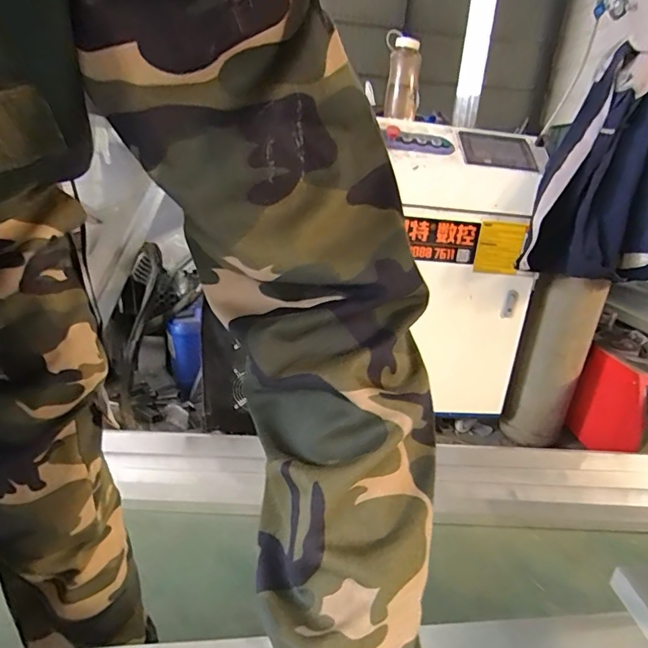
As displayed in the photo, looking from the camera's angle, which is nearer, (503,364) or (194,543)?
(194,543)

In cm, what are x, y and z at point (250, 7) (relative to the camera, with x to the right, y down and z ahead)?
(-2.8, -12.2, 19.4)

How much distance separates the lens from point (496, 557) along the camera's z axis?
1.068 meters

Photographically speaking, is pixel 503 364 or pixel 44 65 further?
pixel 503 364

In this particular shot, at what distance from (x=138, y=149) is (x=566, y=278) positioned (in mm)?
1349

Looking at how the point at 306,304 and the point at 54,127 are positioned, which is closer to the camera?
the point at 54,127

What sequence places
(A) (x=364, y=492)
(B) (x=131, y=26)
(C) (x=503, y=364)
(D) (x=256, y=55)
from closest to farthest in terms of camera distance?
(B) (x=131, y=26), (D) (x=256, y=55), (A) (x=364, y=492), (C) (x=503, y=364)

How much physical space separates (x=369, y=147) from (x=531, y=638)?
0.428 m

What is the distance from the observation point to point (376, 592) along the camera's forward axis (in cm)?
21.0

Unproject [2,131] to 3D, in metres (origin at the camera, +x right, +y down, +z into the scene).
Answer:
(-0.135, -0.080, 0.212)

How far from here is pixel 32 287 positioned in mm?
462

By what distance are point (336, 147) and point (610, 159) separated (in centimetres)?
116.6

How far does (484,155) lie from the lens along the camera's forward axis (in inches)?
48.49

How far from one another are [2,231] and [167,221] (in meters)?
1.682

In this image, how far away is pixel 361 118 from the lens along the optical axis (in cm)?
24.3

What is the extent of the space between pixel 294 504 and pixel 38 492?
0.359 m

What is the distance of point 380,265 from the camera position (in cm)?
23.0

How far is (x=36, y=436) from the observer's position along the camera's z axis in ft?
1.560

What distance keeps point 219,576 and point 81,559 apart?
54.9 cm

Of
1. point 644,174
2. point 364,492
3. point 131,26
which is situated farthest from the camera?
point 644,174

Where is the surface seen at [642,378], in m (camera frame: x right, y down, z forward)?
(0.994, 0.171, 1.340)

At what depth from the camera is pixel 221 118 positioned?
0.688ft

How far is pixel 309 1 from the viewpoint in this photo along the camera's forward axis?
20.1 cm
